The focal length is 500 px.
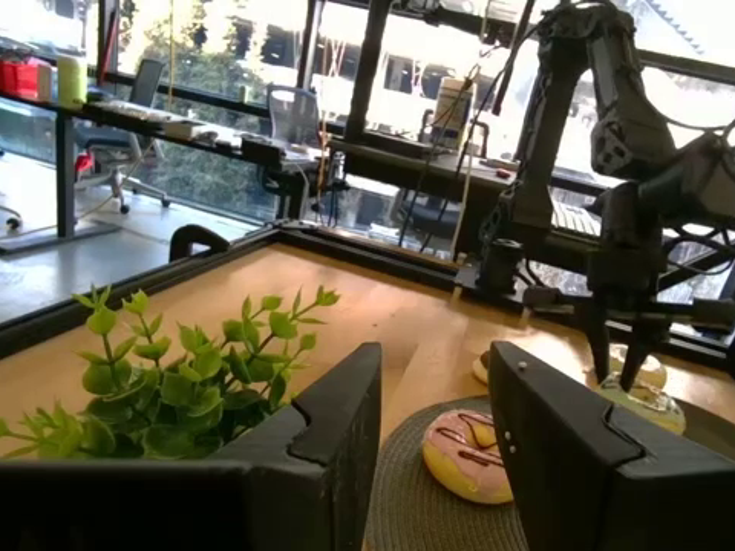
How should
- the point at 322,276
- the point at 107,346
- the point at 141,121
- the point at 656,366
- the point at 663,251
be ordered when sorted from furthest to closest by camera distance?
the point at 141,121 > the point at 322,276 > the point at 656,366 > the point at 663,251 > the point at 107,346

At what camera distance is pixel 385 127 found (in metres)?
1.206

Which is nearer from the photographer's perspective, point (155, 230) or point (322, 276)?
point (322, 276)

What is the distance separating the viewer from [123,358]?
0.187 metres

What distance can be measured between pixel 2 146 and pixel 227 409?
4.545m

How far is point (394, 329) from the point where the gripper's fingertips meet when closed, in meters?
0.496

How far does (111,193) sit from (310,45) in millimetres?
1724

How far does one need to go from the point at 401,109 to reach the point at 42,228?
2.116m

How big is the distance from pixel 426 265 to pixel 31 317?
0.539 m

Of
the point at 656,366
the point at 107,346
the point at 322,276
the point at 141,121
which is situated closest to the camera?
the point at 107,346

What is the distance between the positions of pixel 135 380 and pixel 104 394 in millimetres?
10

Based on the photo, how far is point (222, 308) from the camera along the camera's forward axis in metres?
0.566

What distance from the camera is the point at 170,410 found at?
17.1 cm

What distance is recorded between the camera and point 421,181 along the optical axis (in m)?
1.071

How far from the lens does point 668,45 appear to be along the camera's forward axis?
2.638 metres

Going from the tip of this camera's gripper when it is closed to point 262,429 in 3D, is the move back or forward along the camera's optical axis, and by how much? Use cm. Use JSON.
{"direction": "back", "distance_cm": 4.2}

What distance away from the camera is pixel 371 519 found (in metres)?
0.314

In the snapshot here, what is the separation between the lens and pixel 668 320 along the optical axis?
1.424 feet

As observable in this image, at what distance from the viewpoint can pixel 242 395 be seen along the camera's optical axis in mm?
187

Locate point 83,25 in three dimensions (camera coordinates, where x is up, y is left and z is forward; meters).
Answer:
(1.685, 1.908, 3.425)

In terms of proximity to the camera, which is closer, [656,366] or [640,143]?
[640,143]

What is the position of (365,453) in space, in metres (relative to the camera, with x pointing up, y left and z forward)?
(-0.029, 0.000, 0.081)

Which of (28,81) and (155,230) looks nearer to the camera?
(28,81)

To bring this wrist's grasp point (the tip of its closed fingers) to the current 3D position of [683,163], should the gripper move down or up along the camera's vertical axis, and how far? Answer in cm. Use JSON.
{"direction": "up", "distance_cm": 12.2}

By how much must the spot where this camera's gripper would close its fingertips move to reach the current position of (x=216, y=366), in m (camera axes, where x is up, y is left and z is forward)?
(-0.010, 0.065, 0.057)

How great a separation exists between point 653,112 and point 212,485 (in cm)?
61.8

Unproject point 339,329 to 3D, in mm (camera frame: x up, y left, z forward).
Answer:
(-62, 32, 573)
